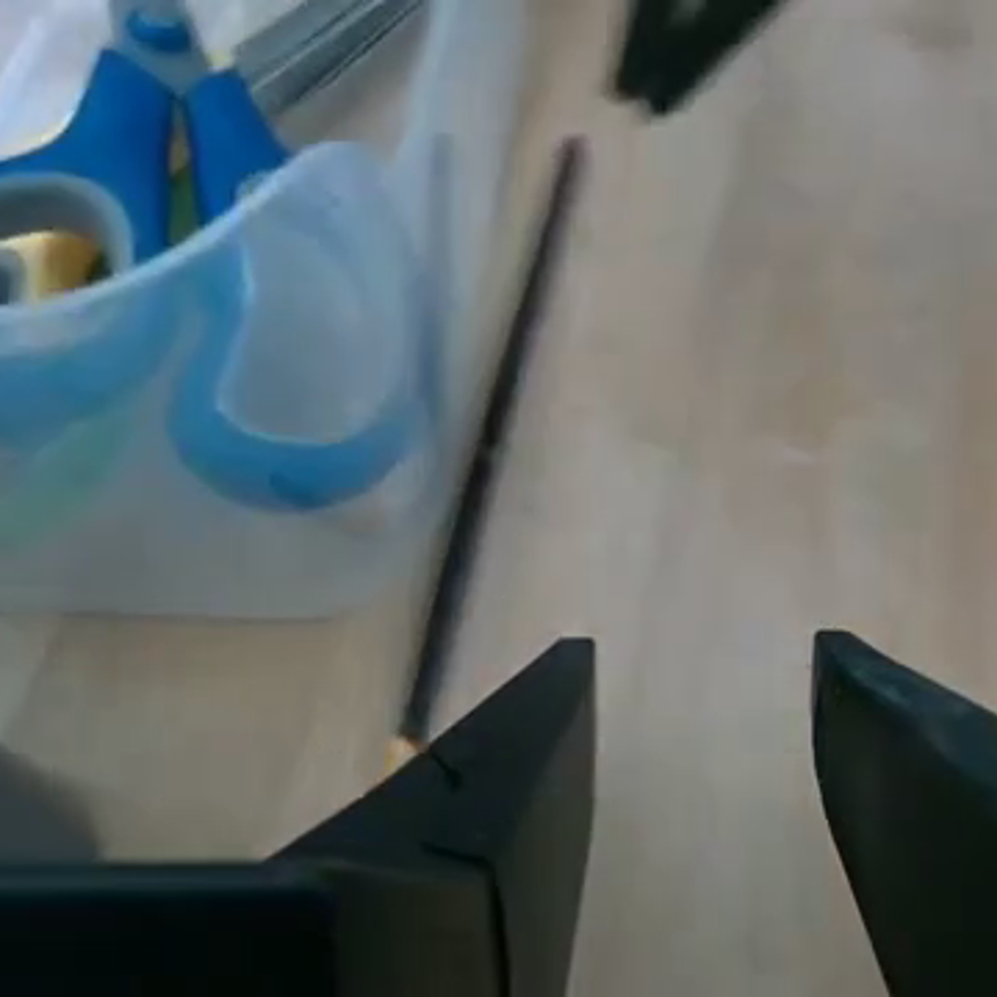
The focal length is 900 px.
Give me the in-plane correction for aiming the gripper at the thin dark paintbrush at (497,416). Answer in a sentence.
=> In the wrist camera view, aligning the jaws with the thin dark paintbrush at (497,416) takes a move of 3.2 cm to the left and 1.3 cm up.
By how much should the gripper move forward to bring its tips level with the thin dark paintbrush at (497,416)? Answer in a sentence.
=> Moving straight along its axis, the tool tip reaches the level of the thin dark paintbrush at (497,416) after 6.9 cm.
